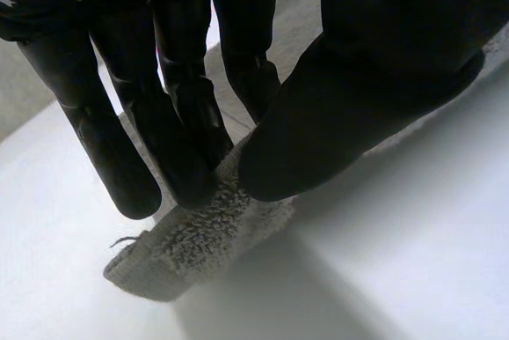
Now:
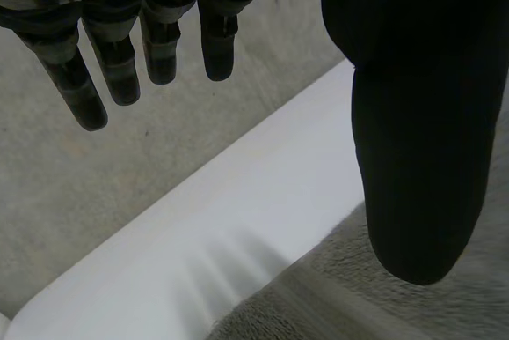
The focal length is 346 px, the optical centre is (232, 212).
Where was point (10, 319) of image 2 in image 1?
out of view
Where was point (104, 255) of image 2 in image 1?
[46, 117]
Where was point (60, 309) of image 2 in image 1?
[14, 154]
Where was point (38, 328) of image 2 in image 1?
out of view
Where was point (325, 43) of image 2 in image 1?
out of view
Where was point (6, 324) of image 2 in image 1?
out of view
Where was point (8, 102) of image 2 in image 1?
out of view
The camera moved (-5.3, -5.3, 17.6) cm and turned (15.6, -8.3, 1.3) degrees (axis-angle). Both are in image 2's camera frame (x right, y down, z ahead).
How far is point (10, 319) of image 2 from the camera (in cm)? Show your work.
Match in image 1: out of view, so can't triangulate
Depth by eye: about 53.9 cm
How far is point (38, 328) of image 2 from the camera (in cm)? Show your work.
Match in image 1: out of view, so can't triangulate
Depth by eye: about 44.1 cm
